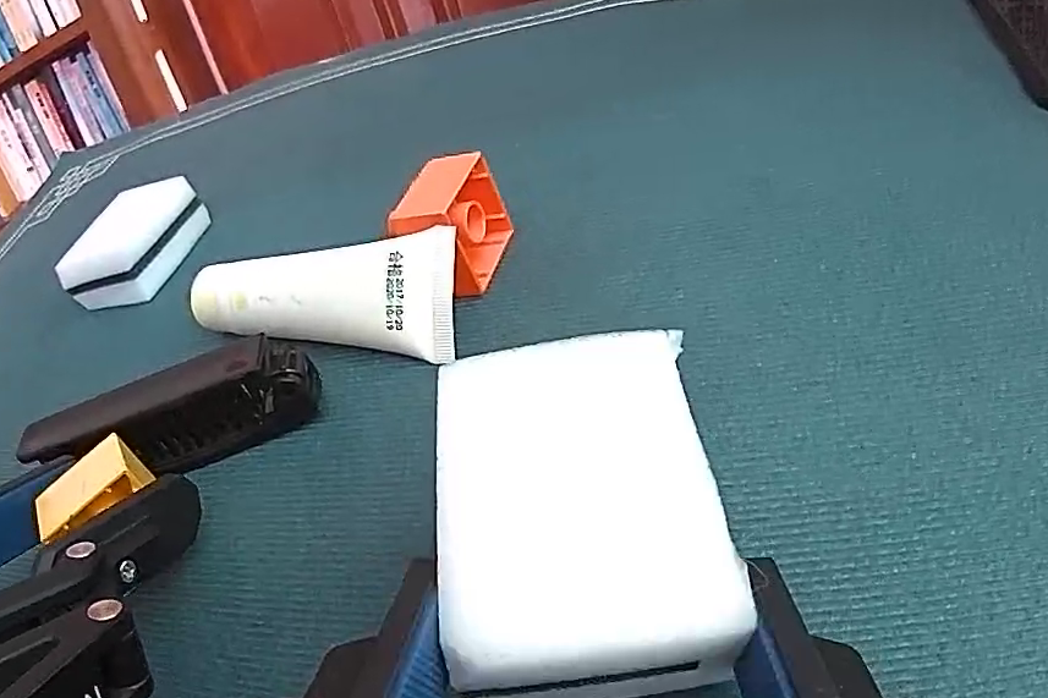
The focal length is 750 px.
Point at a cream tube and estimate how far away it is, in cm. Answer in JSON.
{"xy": [384, 295], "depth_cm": 20.1}
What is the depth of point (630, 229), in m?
0.229
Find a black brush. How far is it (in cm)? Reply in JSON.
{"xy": [241, 394], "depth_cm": 18.5}
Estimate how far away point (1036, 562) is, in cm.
12.3
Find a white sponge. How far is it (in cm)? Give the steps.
Pixel: (594, 576)
Opposite edges: (438, 546), (719, 497)
Span in pixels = sqrt((719 - 438)^2 + (546 - 497)^2) = 285 px
Actual span: about 4.3 cm
Distance = focal length * actual span / span in pixels = 750 * 4.3 / 285 = 11.3 cm
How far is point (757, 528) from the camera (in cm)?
14.5
